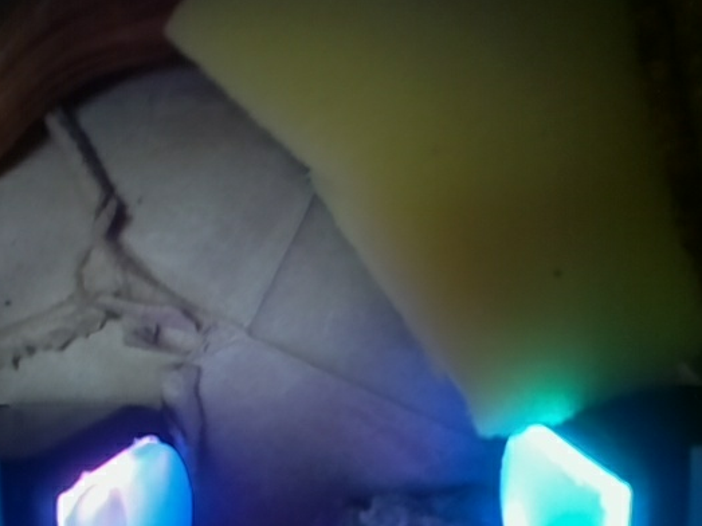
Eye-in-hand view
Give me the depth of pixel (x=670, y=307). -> 73 millimetres
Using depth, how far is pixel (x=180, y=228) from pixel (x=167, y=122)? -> 18 millimetres
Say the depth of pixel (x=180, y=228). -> 71 millimetres
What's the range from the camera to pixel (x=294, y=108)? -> 73 millimetres
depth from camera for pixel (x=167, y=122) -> 72 millimetres
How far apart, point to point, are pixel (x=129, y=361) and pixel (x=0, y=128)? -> 43 millimetres
